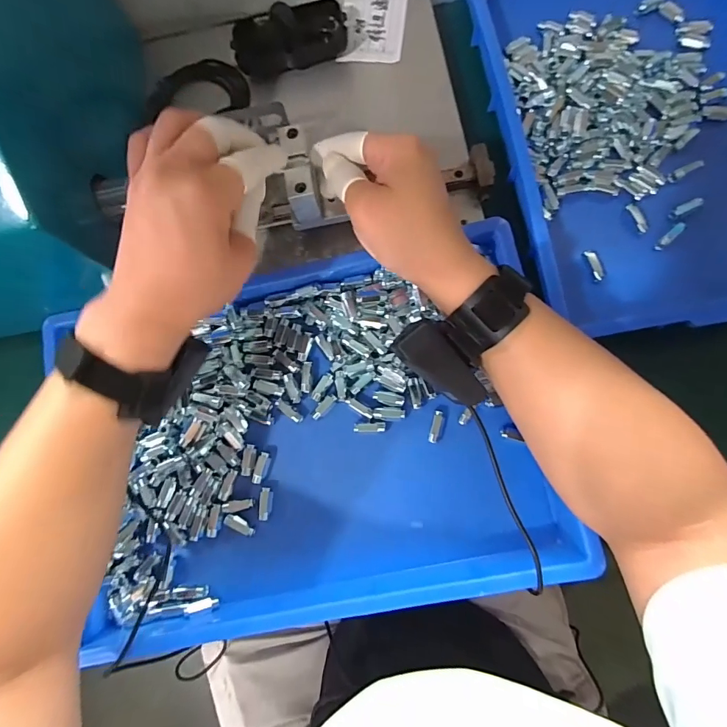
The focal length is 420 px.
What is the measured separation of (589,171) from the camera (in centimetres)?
39.5

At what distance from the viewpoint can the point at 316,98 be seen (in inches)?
17.47

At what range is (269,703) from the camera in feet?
1.386

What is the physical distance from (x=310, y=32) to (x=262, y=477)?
433 millimetres

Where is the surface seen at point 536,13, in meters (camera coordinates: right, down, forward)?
(0.181, -0.366, 0.438)

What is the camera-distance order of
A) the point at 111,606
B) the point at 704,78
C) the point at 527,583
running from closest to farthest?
the point at 527,583 < the point at 111,606 < the point at 704,78

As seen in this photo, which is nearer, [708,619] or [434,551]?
[708,619]

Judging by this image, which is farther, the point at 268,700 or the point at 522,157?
the point at 268,700

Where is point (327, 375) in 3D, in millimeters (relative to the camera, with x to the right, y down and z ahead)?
(-33, 11, 382)

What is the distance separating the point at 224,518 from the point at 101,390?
0.572 ft

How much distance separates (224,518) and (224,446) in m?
0.062

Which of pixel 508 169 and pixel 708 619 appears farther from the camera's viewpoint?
pixel 508 169

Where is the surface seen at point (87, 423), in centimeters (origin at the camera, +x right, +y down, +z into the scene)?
(-16.1, 3.5, 24.4)

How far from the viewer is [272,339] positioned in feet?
1.289

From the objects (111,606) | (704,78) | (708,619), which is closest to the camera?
(708,619)

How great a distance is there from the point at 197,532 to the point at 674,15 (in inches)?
26.39

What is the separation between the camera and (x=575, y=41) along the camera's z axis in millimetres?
415

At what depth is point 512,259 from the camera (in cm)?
35.5

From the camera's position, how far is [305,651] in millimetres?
453

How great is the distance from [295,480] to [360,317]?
0.512ft

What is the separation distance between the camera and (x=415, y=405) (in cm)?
37.1

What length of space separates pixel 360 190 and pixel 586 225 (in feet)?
0.804

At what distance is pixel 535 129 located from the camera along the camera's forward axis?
399 mm
